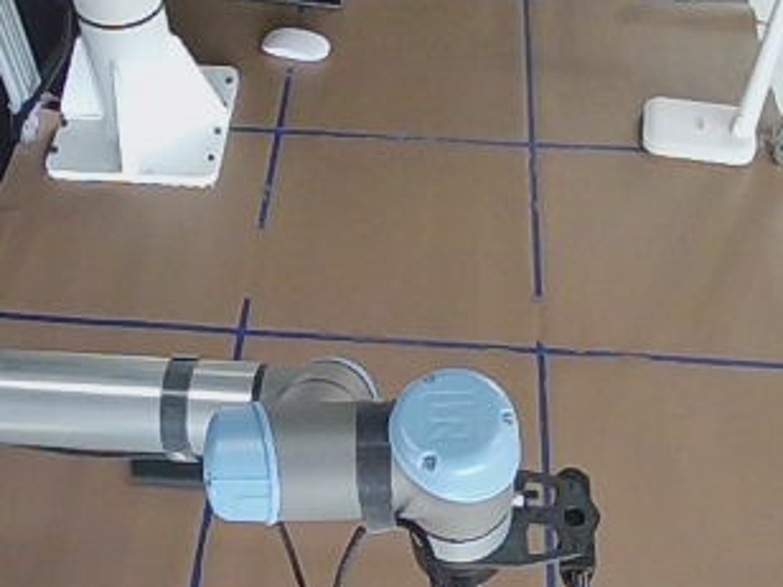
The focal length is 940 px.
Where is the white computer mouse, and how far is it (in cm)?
(293, 44), 157.8 cm
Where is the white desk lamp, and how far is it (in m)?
(680, 128), 1.456 m
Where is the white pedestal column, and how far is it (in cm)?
(138, 105), 137.8 cm
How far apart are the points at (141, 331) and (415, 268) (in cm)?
38.7
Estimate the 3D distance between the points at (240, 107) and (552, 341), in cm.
64.5
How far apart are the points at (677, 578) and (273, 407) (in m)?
0.656
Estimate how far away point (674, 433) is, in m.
1.168
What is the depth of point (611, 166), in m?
1.444
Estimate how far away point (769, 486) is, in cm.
112.2
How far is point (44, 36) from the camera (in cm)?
137.5
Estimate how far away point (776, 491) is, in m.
1.119
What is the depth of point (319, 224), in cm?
137.1
